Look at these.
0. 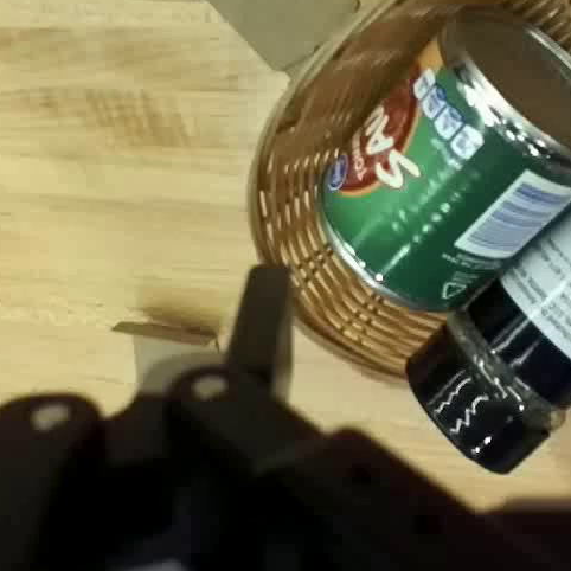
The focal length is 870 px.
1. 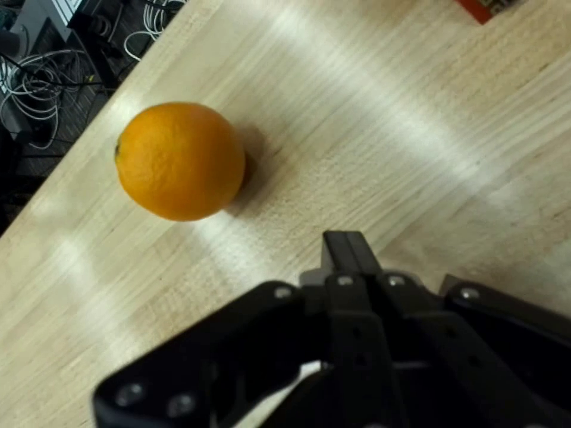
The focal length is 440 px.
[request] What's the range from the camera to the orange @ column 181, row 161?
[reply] 17.4 centimeters
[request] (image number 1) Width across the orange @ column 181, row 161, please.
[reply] 5.7 centimeters
